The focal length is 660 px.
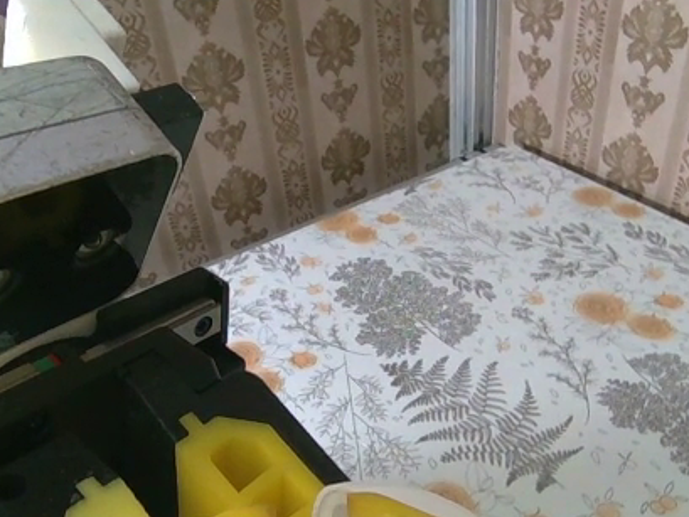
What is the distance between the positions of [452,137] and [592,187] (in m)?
0.216

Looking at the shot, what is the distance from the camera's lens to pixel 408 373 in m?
0.520

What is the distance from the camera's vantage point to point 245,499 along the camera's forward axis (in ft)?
0.400

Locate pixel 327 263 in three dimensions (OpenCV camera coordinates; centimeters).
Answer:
(-1.8, 0.5, 65.3)

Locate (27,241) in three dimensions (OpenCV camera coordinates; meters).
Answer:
(-0.044, -0.002, 0.089)

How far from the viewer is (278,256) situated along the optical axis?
67.0cm

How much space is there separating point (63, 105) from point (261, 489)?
78 millimetres

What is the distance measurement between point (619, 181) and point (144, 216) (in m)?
0.706

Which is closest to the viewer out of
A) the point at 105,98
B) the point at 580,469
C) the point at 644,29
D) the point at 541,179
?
the point at 105,98

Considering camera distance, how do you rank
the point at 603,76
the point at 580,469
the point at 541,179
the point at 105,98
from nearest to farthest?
the point at 105,98 < the point at 580,469 < the point at 603,76 < the point at 541,179

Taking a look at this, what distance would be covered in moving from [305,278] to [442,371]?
0.177 m

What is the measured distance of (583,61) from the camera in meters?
0.710

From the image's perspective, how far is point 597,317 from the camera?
1.811ft

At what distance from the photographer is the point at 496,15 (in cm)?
78.5

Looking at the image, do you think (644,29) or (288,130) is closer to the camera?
(644,29)

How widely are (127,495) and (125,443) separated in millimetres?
30

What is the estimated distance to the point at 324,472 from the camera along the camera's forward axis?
0.132 m

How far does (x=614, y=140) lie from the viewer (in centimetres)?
71.1

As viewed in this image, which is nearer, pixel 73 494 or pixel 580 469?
pixel 73 494

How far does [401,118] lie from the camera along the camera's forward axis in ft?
2.704

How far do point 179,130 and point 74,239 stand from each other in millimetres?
30

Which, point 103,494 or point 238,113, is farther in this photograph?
point 238,113

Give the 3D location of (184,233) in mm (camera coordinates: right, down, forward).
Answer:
(-181, -28, 732)
